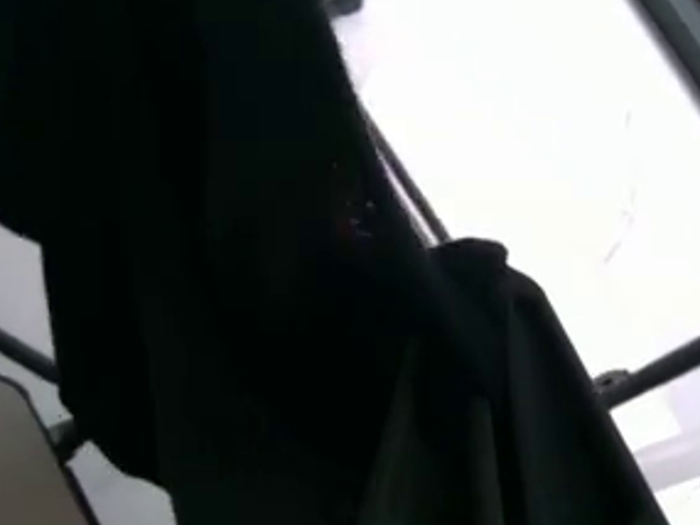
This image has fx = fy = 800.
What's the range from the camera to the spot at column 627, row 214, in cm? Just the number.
124.0
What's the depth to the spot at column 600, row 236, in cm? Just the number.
120.6
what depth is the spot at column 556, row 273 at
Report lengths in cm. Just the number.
116.3
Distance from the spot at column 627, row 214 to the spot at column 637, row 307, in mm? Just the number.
161
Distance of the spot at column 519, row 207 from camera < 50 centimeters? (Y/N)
N.
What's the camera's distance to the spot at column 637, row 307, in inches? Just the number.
46.1
